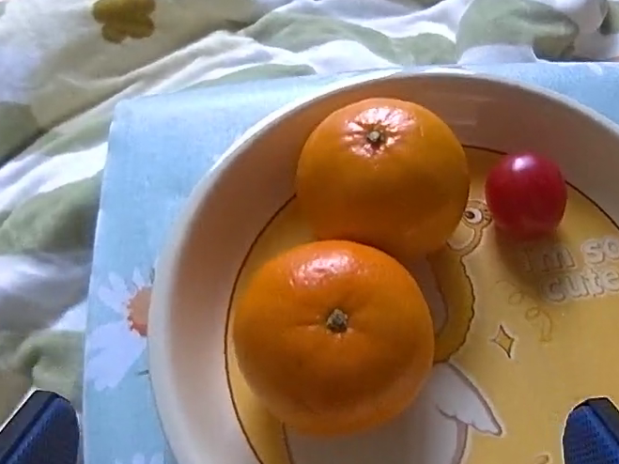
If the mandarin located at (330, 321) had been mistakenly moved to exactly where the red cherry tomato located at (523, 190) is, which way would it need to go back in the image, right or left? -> left
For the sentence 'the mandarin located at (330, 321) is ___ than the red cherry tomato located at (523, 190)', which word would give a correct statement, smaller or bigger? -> bigger
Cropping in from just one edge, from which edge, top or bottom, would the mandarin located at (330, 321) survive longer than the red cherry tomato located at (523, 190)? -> top
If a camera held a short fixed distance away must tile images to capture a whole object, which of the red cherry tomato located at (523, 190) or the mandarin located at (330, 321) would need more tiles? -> the mandarin
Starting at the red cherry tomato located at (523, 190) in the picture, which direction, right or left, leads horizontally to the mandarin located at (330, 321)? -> left
